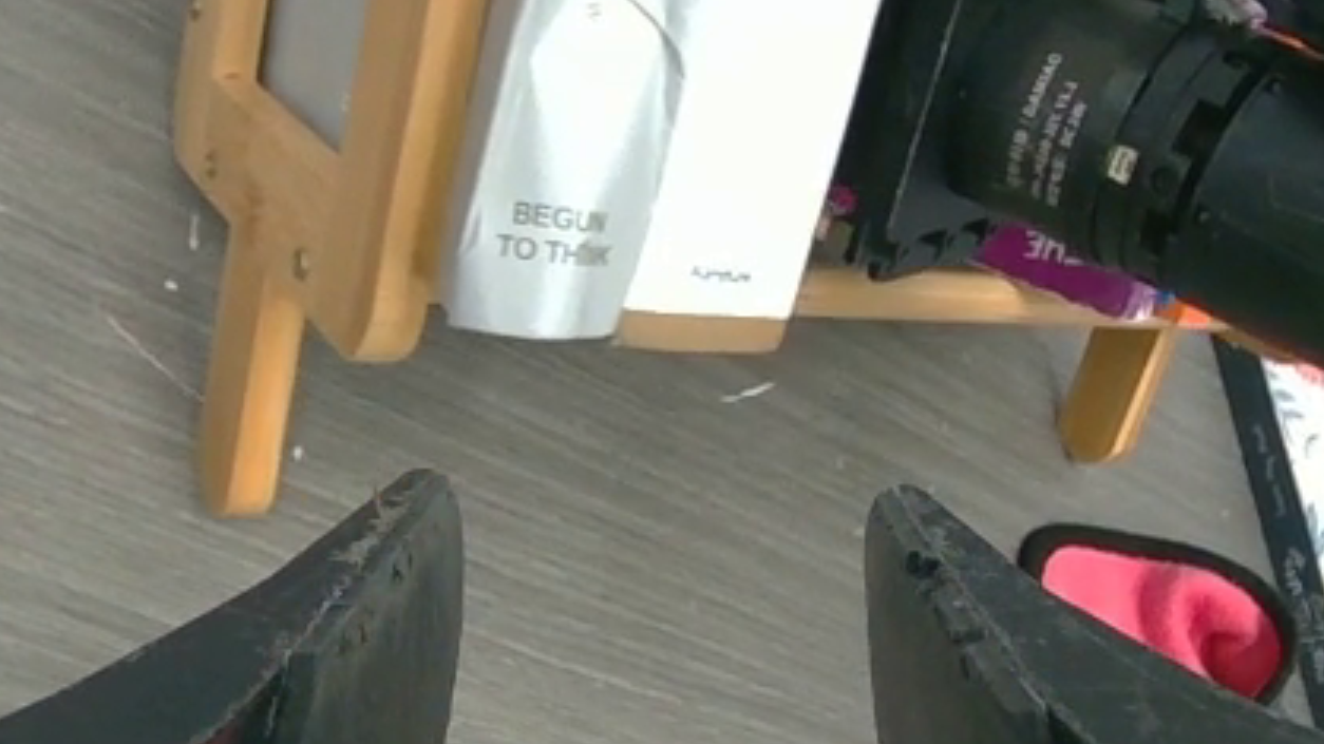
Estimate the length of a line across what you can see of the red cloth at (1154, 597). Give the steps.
Physical size ≈ 9.7 cm
Edges: (1059, 550), (1283, 662)
Size in pixels = √((1283 - 1059)² + (662 - 550)²) = 250 px
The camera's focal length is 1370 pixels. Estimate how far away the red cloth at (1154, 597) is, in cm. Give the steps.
Depth = focal length × physical size / size in pixels = 1370 × 9.7 / 250 = 53.2 cm
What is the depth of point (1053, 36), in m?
0.281
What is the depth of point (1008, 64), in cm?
28.5
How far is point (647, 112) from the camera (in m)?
0.245
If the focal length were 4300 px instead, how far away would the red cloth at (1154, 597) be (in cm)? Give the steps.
Depth = focal length × physical size / size in pixels = 4300 × 9.7 / 250 = 166.8 cm
